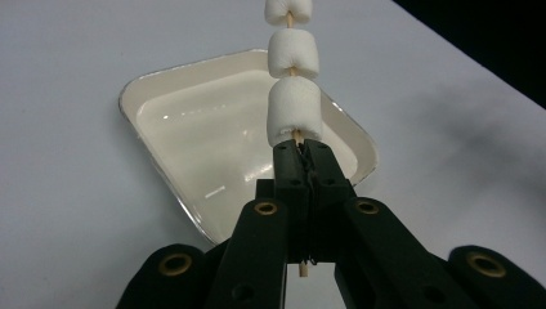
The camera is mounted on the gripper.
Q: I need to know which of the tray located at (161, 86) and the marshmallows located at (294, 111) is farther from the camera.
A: the tray
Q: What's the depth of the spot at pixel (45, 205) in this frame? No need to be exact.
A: 151 mm
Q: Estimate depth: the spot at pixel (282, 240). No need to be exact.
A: 61 mm
